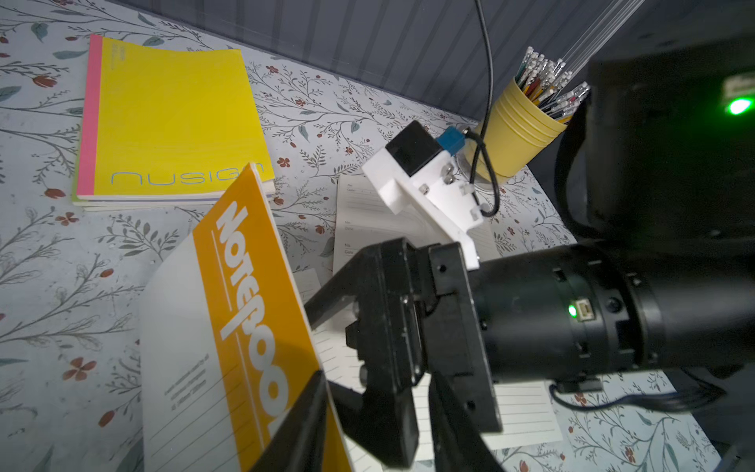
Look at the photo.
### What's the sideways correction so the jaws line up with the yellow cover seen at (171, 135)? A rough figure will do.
20 centimetres left

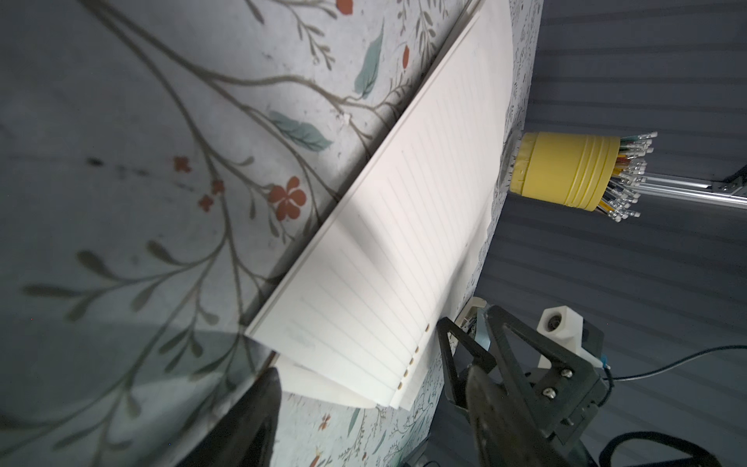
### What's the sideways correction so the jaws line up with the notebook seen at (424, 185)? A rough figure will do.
3 centimetres right

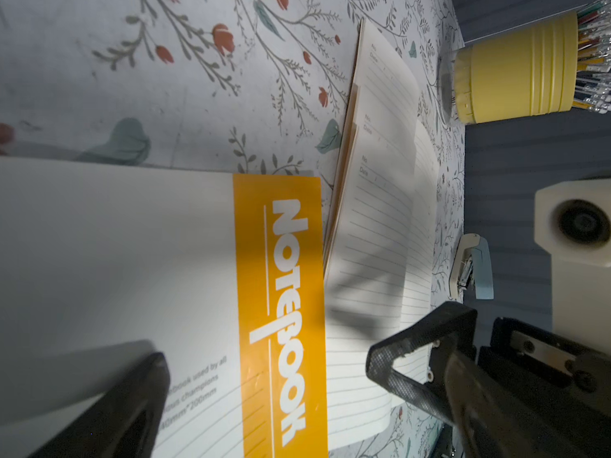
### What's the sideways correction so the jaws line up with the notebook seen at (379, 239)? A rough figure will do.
6 centimetres right

